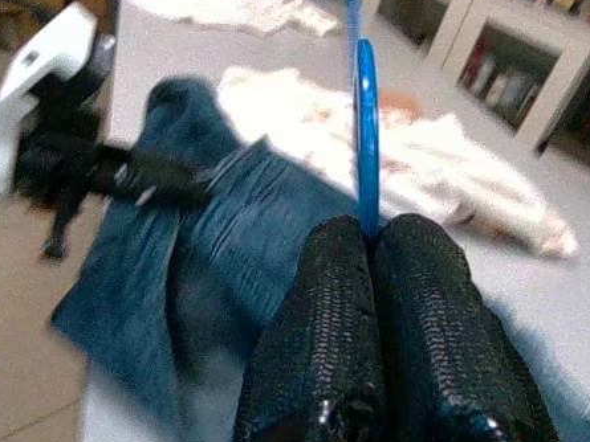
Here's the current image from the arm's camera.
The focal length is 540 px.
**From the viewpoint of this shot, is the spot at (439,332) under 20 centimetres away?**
yes

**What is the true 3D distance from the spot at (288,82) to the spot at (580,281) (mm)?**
458 millimetres

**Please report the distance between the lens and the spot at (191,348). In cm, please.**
31.9 centimetres

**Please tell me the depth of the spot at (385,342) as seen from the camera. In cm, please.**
6.8 centimetres

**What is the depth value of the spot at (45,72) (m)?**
0.246 metres

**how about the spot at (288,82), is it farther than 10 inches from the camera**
yes

